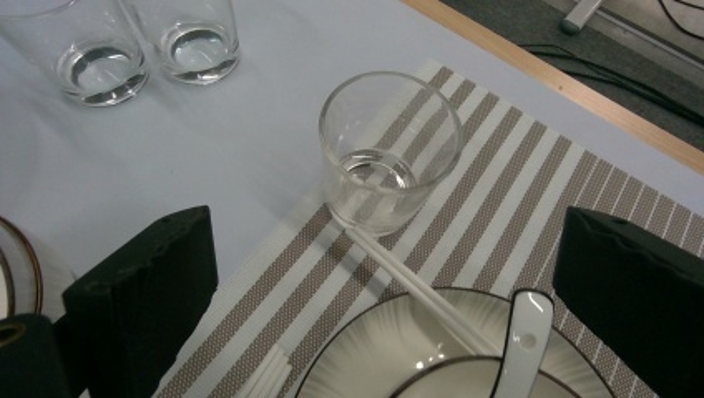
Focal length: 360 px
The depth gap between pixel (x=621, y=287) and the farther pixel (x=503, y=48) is 11 inches.
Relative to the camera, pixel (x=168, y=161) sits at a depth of 10 inches.
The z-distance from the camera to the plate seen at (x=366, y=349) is 8 inches.
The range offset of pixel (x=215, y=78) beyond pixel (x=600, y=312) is 8 inches.
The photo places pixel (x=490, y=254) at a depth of 10 inches.
